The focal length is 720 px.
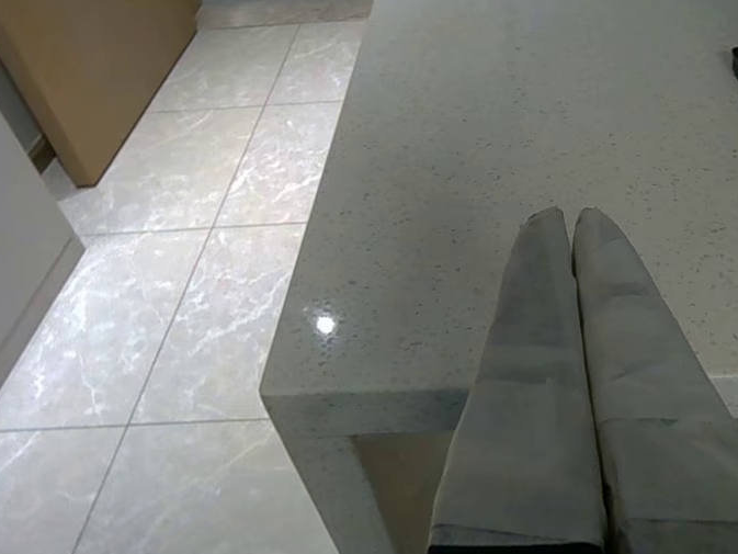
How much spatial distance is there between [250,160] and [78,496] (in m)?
1.11

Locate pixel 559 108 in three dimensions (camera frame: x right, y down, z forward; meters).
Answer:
(0.157, -0.139, 0.569)

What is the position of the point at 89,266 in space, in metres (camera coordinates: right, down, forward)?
(-0.691, -0.029, 1.964)

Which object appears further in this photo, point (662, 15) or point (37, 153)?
point (37, 153)

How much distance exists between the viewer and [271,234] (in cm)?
194.4

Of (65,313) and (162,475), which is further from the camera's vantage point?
(65,313)

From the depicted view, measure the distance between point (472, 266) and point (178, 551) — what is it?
106.2cm

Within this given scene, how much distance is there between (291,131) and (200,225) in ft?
1.59

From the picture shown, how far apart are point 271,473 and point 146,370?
0.43m

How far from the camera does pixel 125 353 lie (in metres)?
1.70

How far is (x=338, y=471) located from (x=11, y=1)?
1.89 meters

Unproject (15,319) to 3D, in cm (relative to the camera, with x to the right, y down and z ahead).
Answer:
(-77.2, 9.5, 176.2)

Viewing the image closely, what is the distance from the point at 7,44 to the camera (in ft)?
6.35

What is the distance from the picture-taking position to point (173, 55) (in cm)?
280.6

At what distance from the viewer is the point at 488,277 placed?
0.44m

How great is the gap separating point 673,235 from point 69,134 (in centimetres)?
200.4

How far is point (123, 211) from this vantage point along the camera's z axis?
7.007ft

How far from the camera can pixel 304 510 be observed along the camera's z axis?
4.315 ft

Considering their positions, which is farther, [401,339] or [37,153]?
[37,153]

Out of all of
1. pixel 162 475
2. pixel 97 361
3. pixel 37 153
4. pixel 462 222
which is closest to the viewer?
pixel 462 222

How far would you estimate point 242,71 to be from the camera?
271.0cm

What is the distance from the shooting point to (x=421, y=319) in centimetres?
42.6

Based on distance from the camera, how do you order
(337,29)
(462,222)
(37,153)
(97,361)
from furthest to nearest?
(337,29)
(37,153)
(97,361)
(462,222)
